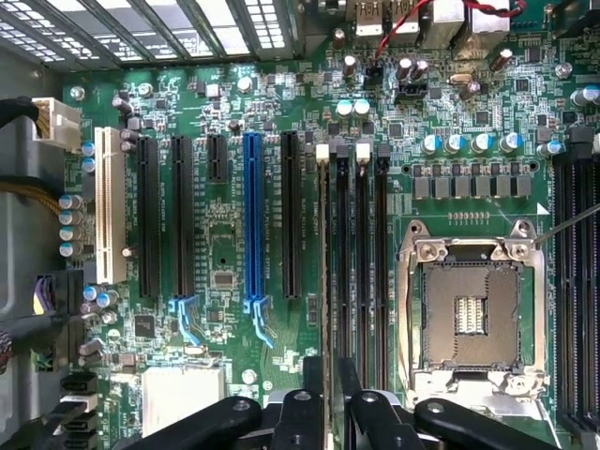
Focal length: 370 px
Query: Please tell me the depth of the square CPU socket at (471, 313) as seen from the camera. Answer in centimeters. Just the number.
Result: 19.8
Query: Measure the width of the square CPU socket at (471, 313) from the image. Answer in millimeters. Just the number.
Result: 49
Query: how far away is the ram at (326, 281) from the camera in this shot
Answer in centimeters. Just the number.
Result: 20.3
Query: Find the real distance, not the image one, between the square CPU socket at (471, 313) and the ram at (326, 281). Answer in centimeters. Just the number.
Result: 8.0
